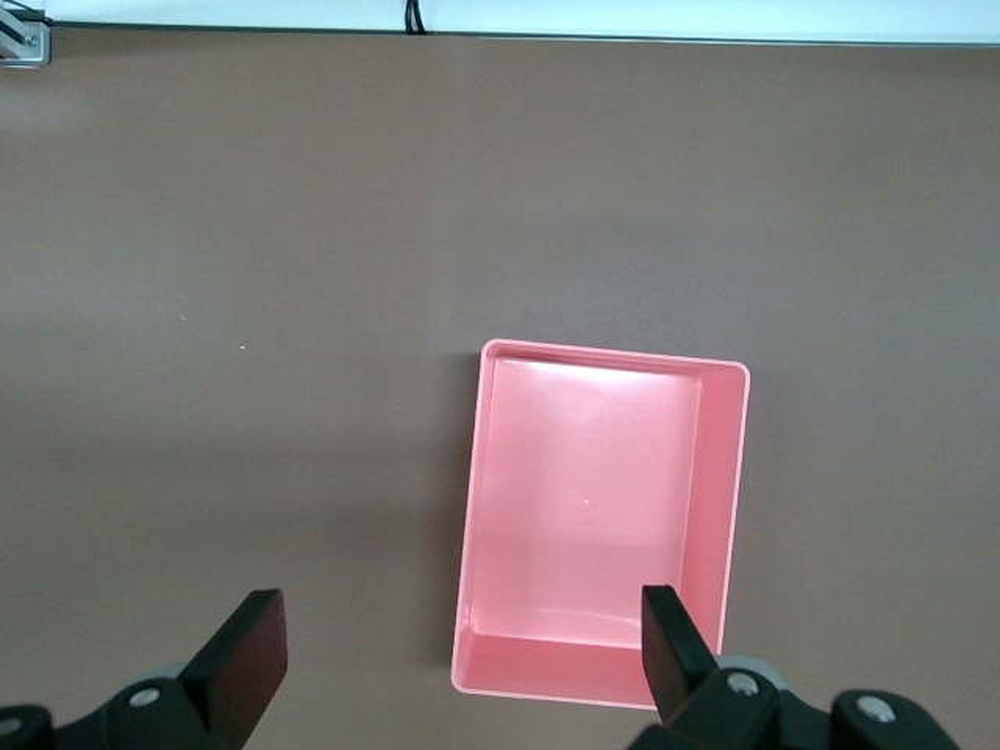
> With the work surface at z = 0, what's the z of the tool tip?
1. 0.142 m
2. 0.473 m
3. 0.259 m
2
